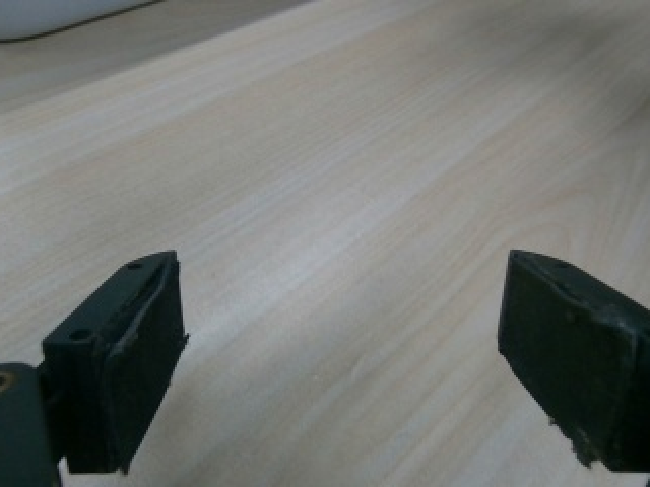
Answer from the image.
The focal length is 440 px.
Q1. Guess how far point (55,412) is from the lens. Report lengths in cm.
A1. Approximately 5.7 cm

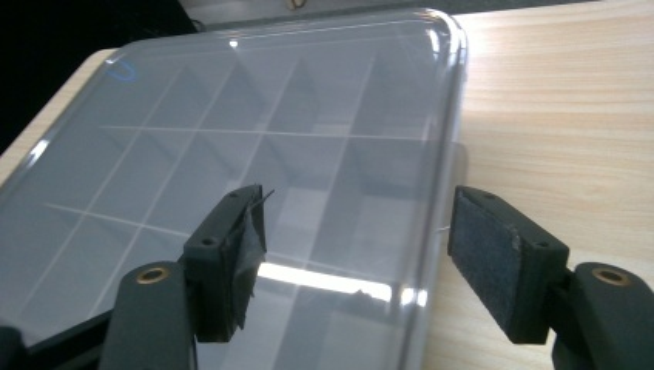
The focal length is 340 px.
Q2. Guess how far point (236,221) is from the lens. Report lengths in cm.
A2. Approximately 7.8 cm

